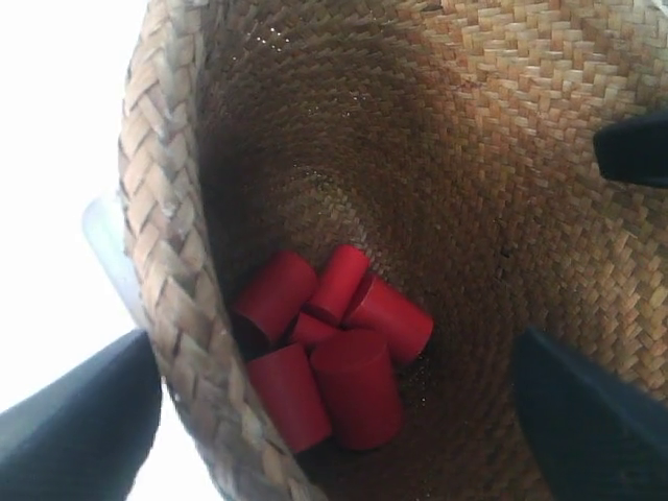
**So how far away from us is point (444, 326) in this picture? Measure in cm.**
roughly 32.9 cm

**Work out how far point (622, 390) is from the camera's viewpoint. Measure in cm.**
roughly 8.7 cm

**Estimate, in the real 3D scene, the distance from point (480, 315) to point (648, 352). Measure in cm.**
roughly 9.4 cm

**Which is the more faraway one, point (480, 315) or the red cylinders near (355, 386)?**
point (480, 315)

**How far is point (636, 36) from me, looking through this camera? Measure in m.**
roughly 0.230 m

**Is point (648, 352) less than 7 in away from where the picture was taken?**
no

